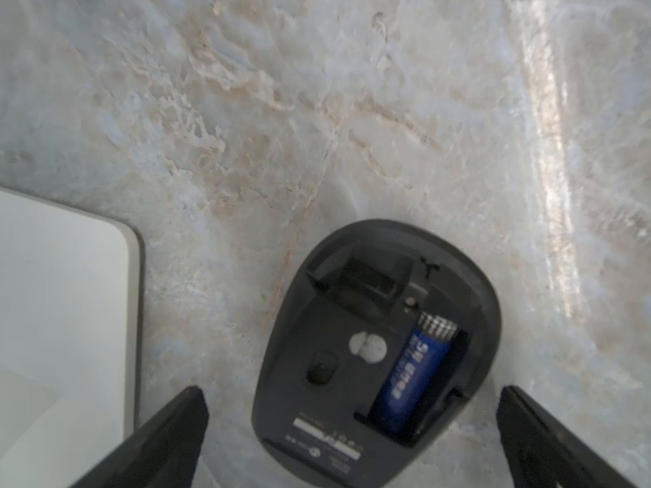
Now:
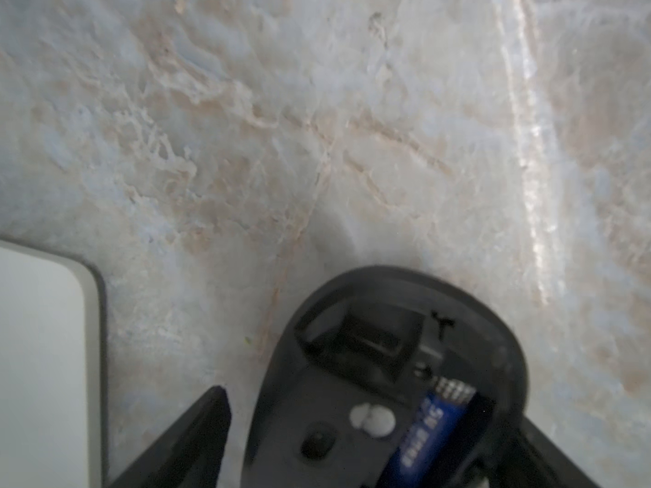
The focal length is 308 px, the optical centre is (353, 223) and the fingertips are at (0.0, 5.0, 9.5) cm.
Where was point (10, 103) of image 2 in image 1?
[76, 90]
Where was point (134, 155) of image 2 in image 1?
[174, 134]
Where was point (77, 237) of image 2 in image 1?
[124, 204]
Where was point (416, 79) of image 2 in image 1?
[412, 68]
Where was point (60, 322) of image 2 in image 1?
[108, 275]
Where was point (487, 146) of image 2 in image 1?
[472, 125]
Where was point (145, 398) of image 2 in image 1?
[173, 347]
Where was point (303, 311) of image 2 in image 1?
[313, 255]
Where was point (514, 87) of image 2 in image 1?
[496, 74]
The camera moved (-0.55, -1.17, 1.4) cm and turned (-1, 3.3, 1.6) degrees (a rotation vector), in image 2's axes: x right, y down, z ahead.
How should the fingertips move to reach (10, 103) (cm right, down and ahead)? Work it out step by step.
In image 1: (76, 90)
Lens distortion: small
With the camera's turn undone = (76, 90) rotated by (1, -3.3, -1.6) degrees = (36, 84)
Parallax in x = 36 − 10 = 26 px
Pixels from centre = 36 − 353 = -317 px
Depth = (focal length × move right − pixels from centre × move ahead) ÷ parallax = (308 × (-0.55) − (-317) × 1.4) ÷ 26 = (-169.4 − (-443.8)) ÷ 26 = 274.4 ÷ 26 = 10.6 cm
Right of the camera ≈ -11.9 cm
Down from the camera ≈ -3.9 cm
From the fingertips = (right, down, depth) − fingertips = (-11.9, -3.9, 10.6) − (0.0, 5.0, 9.5) = (-11.9, -8.9, 1.1) cm
Would closing now pinch that exact spot? no
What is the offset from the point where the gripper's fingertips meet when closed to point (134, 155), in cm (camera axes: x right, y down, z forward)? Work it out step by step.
In image 1: (174, 134)
Lens distortion: small, but non-square pixels can throw off triangulation
Depth ≈ 10.0 cm
Right of the camera = (x − centre x) × depth ÷ focal length = (134 − 353) × 10.0 ÷ 308 = -7.1 cm
Down from the camera = (y − centre y) × depth ÷ focal length = (155 − 223) × 10.0 ÷ 308 = -2.2 cm
From the fingertips = (right, down, depth) − fingertips = (-7.1, -2.2, 10.0) − (0.0, 5.0, 9.5) = (-7.1, -7.2, 0.5) cm
Would closing now pinch that exact spot? no
